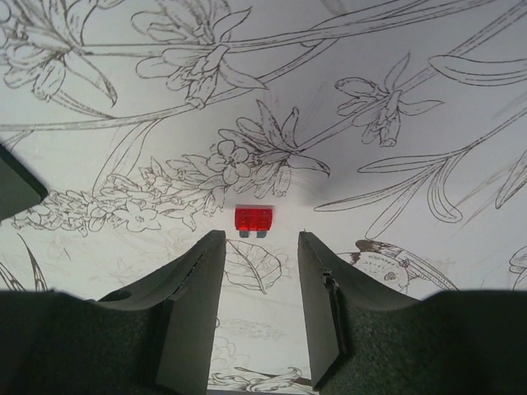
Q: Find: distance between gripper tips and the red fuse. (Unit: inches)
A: 0.7in
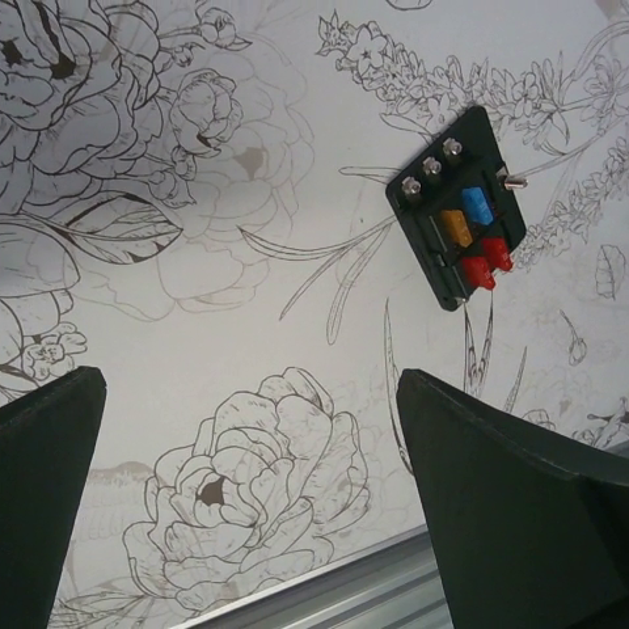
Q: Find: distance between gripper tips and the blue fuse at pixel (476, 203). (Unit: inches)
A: 6.2in
